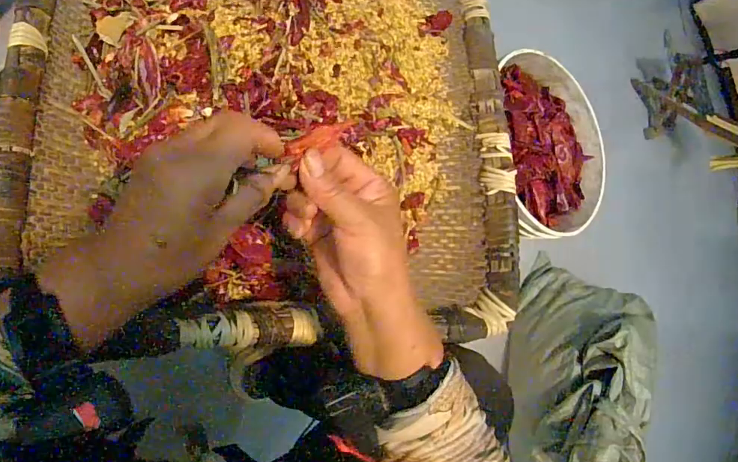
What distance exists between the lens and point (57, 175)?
0.344m

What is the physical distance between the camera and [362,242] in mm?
297

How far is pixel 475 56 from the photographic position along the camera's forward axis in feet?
1.912

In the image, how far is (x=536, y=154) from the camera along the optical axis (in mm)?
652

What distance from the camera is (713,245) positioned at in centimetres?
187.7

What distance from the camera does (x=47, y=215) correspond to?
0.330 meters

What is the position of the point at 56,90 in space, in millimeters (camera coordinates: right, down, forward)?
(-283, -141, 341)

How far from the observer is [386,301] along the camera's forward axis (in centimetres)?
31.2

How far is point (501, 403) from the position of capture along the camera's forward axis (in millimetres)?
421

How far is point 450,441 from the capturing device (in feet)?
1.065
